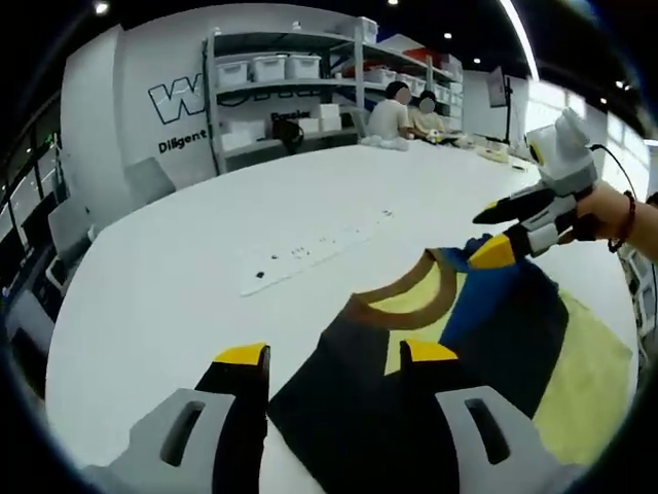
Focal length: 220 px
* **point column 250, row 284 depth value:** 23 centimeters
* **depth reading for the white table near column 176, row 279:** 24 centimeters
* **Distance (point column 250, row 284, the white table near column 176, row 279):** 12 centimeters
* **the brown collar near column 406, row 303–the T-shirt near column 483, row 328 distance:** 8 centimeters
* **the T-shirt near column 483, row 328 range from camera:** 15 centimeters
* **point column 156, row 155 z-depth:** 149 centimeters
